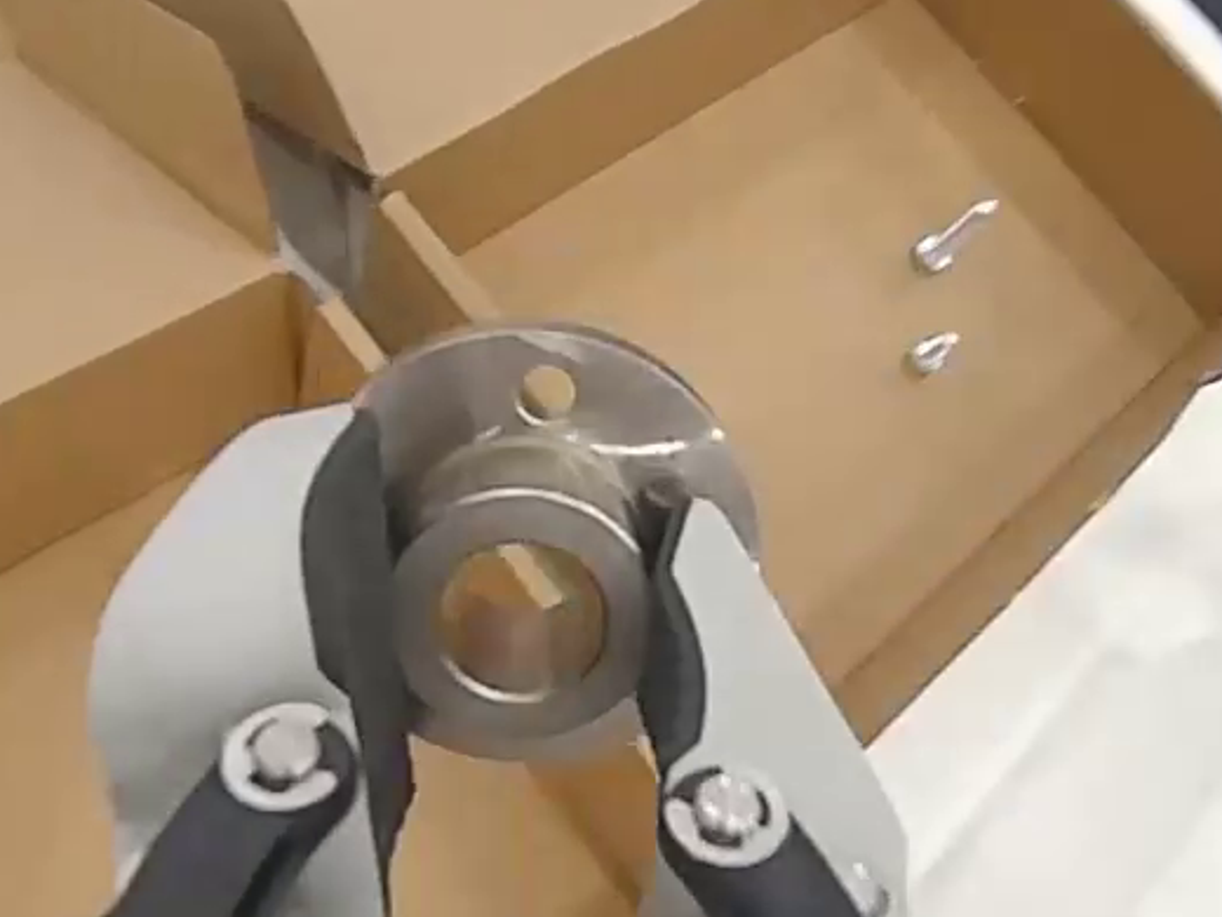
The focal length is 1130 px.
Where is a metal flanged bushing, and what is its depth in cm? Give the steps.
Position in the image: (515, 445)
Edges: (538, 327), (598, 746)
Size in pixels = sqrt((598 - 538)^2 + (746 - 327)^2) = 423 px
Real size ≈ 5.1 cm
Depth = focal length * real size / size in pixels = 1130 * 5.1 / 423 = 13.6 cm
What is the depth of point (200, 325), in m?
0.314
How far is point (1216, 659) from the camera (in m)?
0.436
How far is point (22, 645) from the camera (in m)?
0.328
